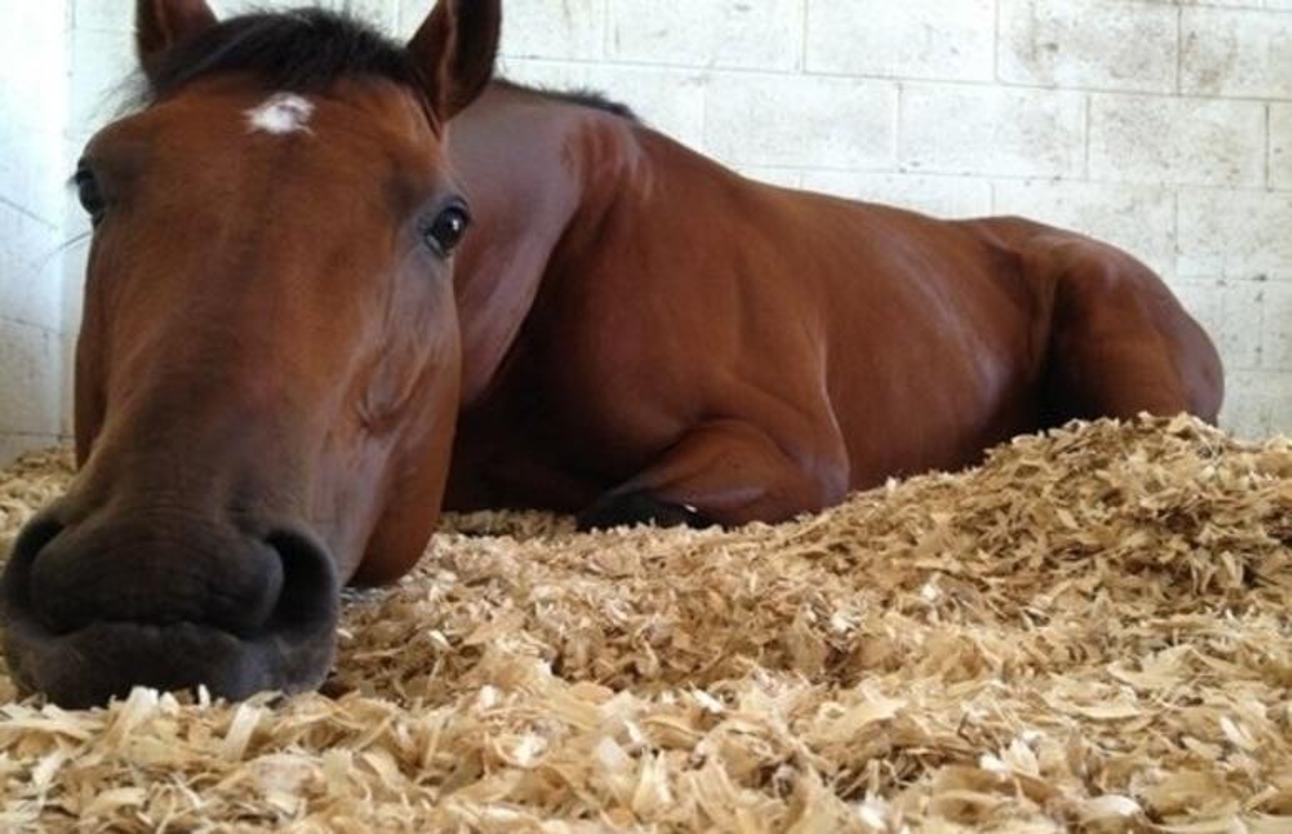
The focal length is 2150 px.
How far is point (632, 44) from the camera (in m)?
5.564
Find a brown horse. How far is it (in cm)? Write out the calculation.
Position in the image: (761, 331)
Edge pixels: (460, 304), (1221, 371)
Size in pixels = sqrt((1221 - 460)^2 + (371 - 304)^2) = 764 px
Physical size ≈ 150.0 cm
Distance from the camera = focal length * physical size / size in pixels = 2150 * 150.0 / 764 = 422.1 cm
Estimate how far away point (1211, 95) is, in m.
5.840
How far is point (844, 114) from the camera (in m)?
5.675
